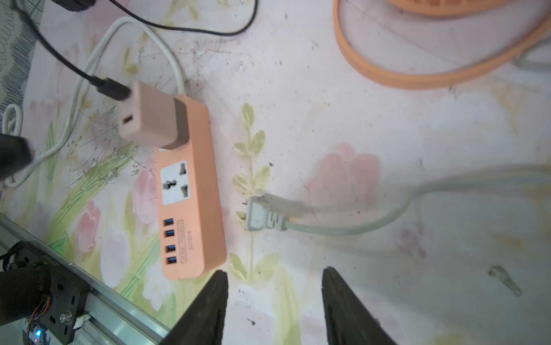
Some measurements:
fingertip distance (the grey two-pin plug at (262, 217)): 6.3 cm
the pink adapter at (149, 120) offset from fingertips: Left 9.6 cm, then up 5.3 cm, then forward 8.4 cm
required lateral move for the peach power strip at (205, 194): Left
range to the peach power strip at (205, 194): 18.1 cm
